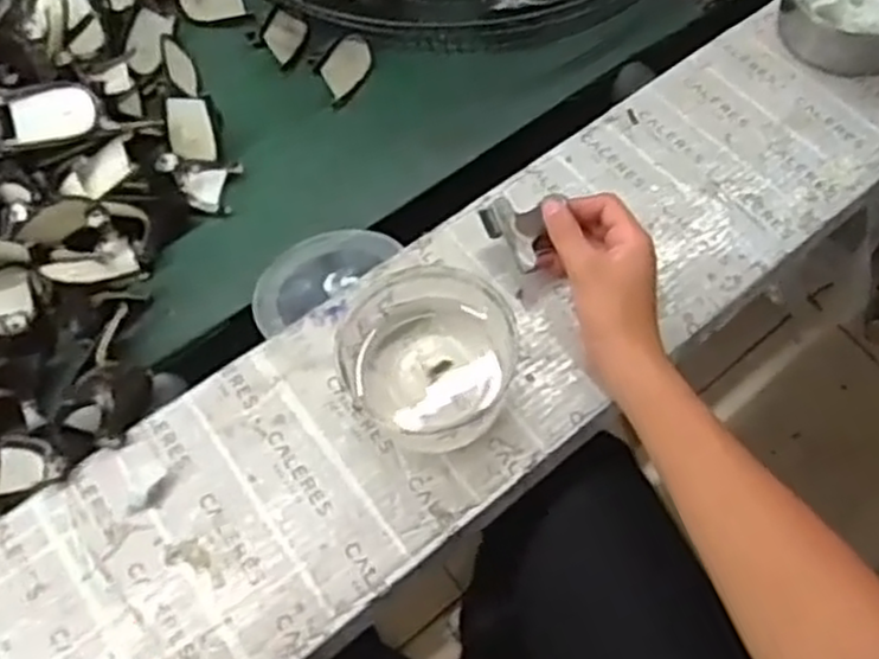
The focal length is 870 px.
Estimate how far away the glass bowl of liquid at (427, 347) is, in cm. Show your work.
Edges: (427, 263), (427, 454)
Physical span ≈ 13.0 cm
Span in the image = 454 - 263 = 191 px
Distance = focal length * physical span / span in the image = 870 * 13.0 / 191 = 59.2 cm
